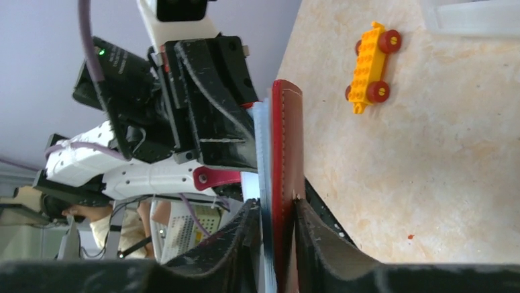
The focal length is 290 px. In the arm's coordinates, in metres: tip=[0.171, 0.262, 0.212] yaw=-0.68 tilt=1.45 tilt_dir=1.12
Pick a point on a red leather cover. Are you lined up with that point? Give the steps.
Red leather cover: at (287, 137)
Going straight down, the gripper lands at: (496, 238)
Offset right in the image ~ 0.034 m (as if seen from straight overhead; perspective puts the point's pixel left of the landing spot)
Offset up in the image ~ 0.018 m
Image right, in the arm's axes = (cos(yaw), sin(yaw)) = (cos(-0.68), sin(-0.68)) = (0.778, -0.629)
Image up, in the arm's axes = (-sin(yaw), cos(yaw)) = (0.629, 0.778)
Move = offset right * image right + offset up * image up = 0.034 * (0.778, -0.629) + 0.018 * (0.629, 0.778) = (0.038, -0.007) m
Target = tip + move = (0.171, 0.262) + (0.038, -0.007) = (0.209, 0.255) m
Length of the move = sqrt(0.038**2 + (-0.007)**2) = 0.039 m
Lined up (within 0.02 m)? 0.039 >= 0.02, so no
